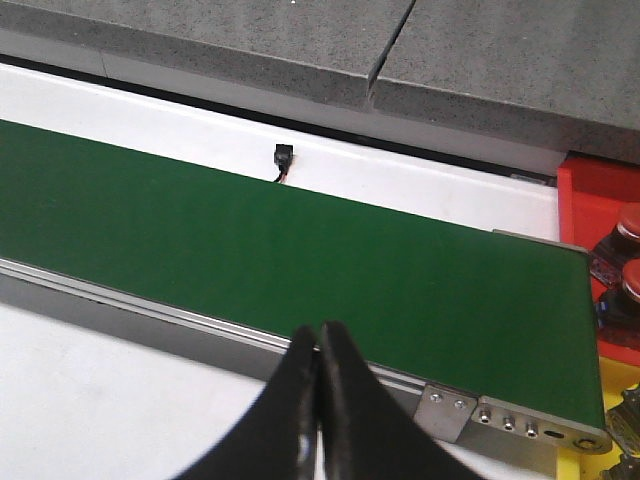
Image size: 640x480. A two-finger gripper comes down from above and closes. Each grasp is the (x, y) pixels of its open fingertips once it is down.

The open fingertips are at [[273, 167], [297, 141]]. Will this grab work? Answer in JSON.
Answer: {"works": false, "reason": "blocked"}

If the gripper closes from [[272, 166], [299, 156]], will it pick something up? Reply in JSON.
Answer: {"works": false, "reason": "blocked"}

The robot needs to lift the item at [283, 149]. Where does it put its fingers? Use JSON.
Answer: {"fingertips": [[262, 154], [306, 158]]}

